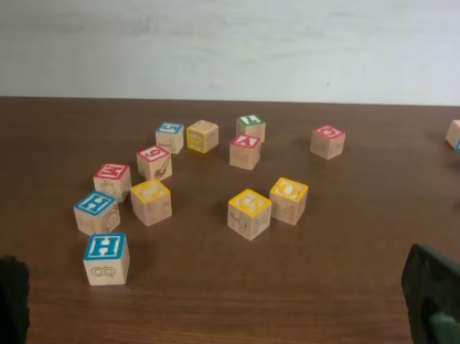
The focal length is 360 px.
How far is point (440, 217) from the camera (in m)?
0.36
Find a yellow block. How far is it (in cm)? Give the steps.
Location: (249, 201)
Edges: (236, 196), (262, 209)
Size in the image = sqrt((262 - 236)**2 + (209 - 196)**2) = 29 px
True size ~ 2.8 cm
Depth = focal length * true size / size in the image = 360 * 2.8 / 29 = 34.8 cm
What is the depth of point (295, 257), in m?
0.32
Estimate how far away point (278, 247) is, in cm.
32.7
